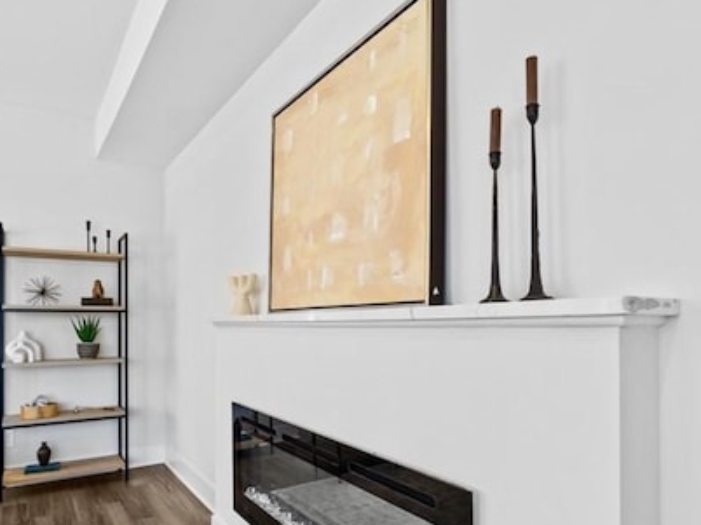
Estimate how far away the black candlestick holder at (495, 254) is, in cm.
125.1
